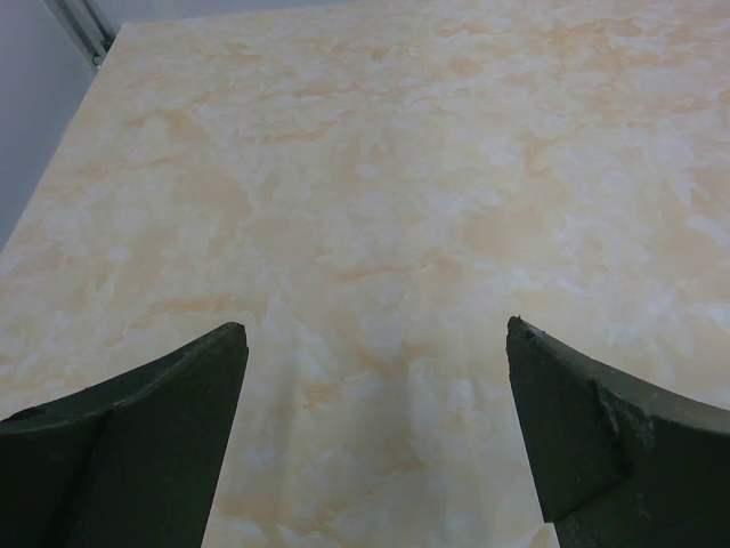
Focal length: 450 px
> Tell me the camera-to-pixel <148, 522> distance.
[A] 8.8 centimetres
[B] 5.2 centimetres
[A]
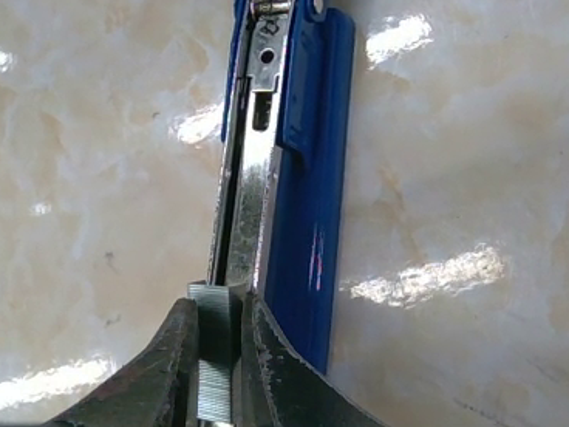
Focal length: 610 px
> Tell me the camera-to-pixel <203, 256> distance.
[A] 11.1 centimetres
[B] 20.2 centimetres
[B]
